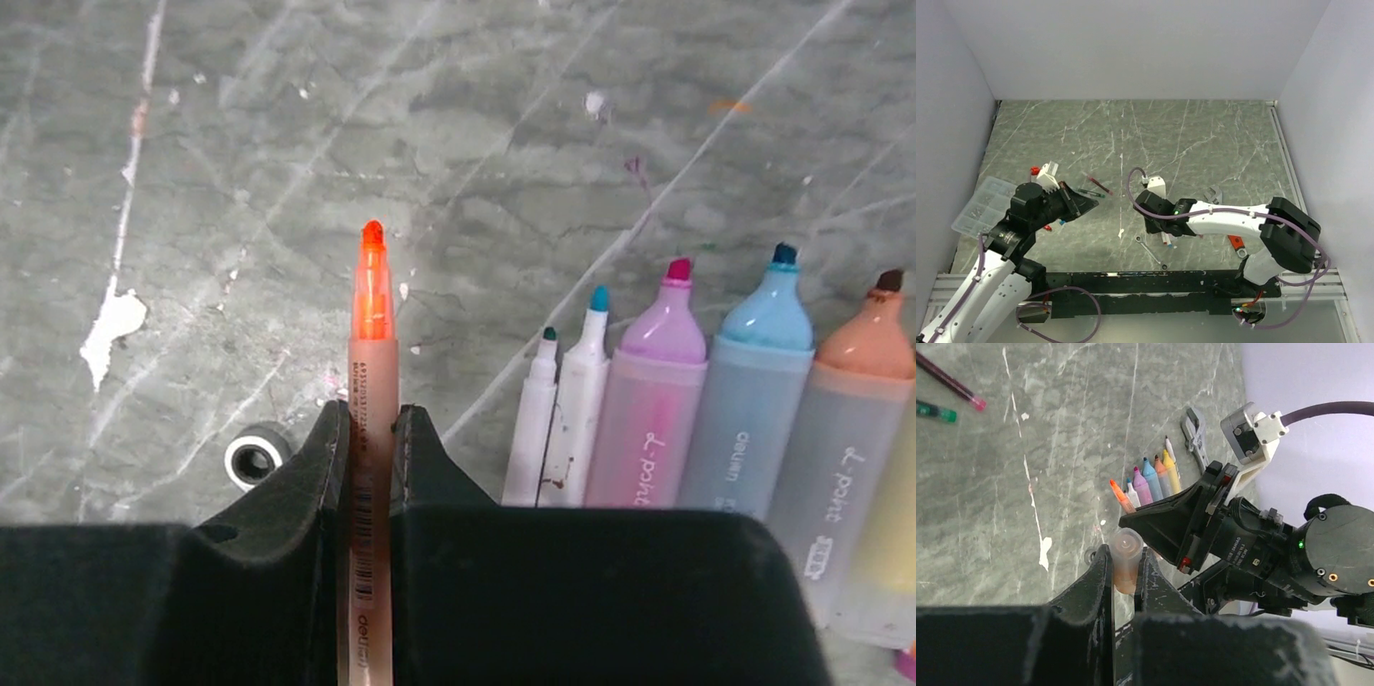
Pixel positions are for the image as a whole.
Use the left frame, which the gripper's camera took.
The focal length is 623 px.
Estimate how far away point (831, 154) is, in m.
0.151
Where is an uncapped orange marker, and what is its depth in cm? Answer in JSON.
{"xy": [370, 308], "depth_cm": 13.3}
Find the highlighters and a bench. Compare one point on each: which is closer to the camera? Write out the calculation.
Highlighters: pixel (765, 414), depth ≈ 15.6 cm
Bench: pixel (6, 171), depth ≈ 18.0 cm
Depths: 15.6 < 18.0
Closer: highlighters
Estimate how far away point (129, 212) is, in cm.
17.8
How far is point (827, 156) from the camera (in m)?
0.152
